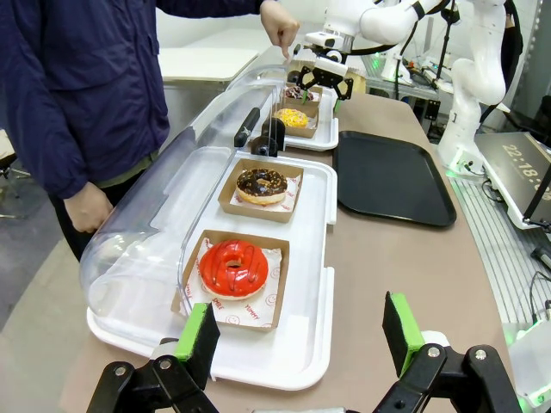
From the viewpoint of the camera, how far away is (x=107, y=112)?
51.4cm

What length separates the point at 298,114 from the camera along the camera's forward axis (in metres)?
0.81

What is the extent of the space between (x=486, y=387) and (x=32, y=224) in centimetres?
224.7

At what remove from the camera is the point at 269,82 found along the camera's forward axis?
0.58m

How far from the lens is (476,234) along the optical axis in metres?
0.76

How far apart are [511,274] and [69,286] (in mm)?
1810

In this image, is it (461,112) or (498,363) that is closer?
(498,363)

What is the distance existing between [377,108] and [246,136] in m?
0.79

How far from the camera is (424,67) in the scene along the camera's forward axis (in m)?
1.93

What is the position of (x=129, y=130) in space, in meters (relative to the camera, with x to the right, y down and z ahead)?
(-0.296, -0.164, 0.574)

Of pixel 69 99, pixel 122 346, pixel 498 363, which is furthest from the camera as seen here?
pixel 69 99

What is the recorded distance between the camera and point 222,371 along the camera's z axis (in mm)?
310

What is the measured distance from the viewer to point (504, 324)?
52.8cm

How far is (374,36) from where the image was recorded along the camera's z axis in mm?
669

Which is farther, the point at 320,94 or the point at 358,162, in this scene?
the point at 320,94

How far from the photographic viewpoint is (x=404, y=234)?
1.732ft

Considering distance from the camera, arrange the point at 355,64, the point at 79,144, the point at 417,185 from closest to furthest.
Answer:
the point at 79,144, the point at 417,185, the point at 355,64

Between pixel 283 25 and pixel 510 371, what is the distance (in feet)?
2.56

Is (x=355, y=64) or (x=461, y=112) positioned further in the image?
(x=355, y=64)

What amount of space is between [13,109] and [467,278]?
2.667 ft

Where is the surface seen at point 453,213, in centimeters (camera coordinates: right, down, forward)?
(36.5, 0.5, 57.0)

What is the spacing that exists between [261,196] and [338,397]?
34.0cm

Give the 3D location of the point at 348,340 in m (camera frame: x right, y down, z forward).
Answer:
(0.094, 0.166, 0.371)
